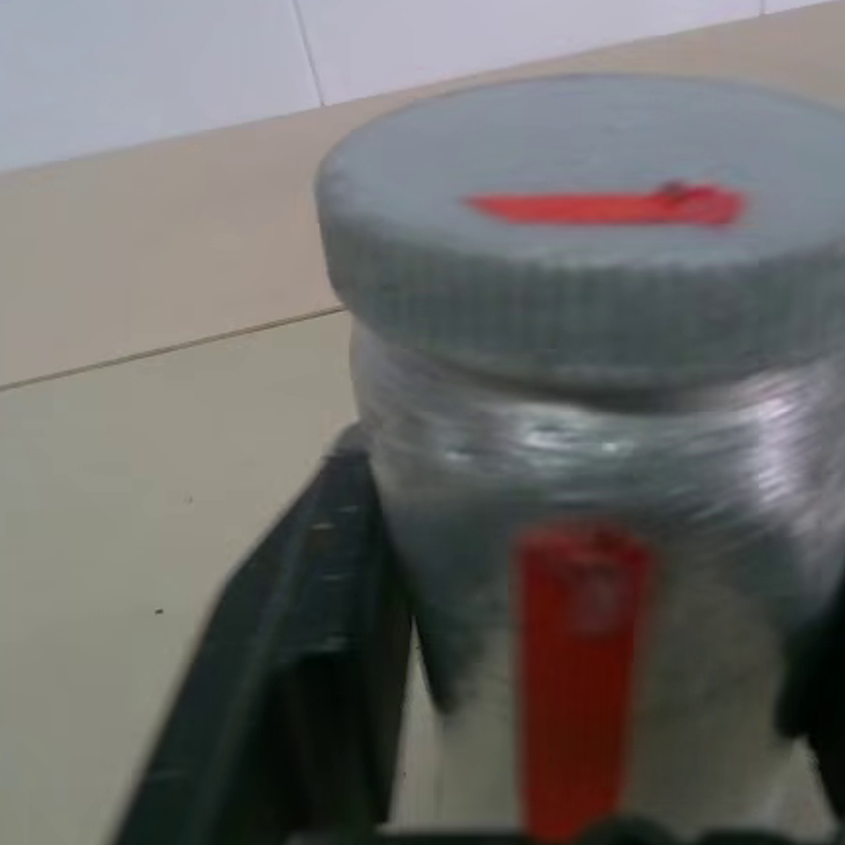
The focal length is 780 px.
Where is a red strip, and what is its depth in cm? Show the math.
Pixel: (675, 202)
Edge pixels: (467, 203), (744, 203)
Size in pixels = 744 − 467 = 277 px
Actual size ≈ 2.0 cm
Depth = focal length × actual size ÷ size in pixels = 780 × 2.0 ÷ 277 = 5.6 cm
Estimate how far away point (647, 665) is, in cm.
6.0
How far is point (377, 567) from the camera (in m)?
0.066
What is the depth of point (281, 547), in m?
0.070
